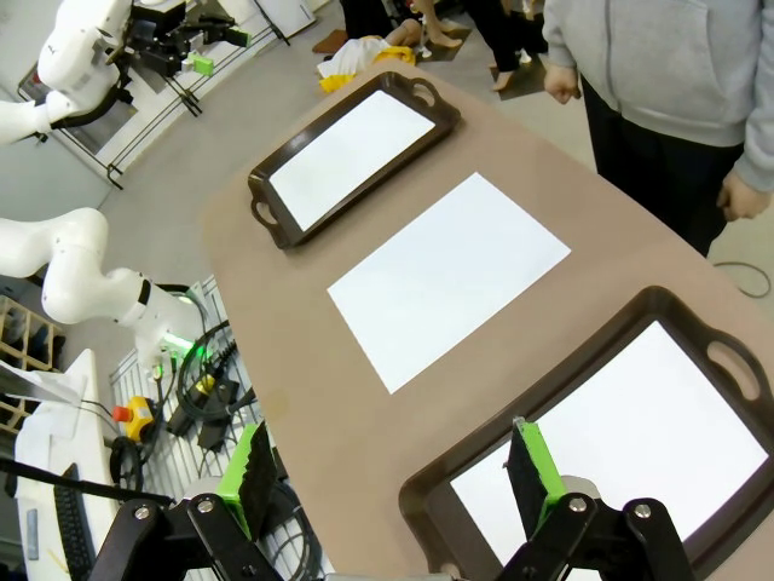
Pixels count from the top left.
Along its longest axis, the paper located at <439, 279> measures 0.294 meters.
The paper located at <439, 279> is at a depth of 0.590 meters.
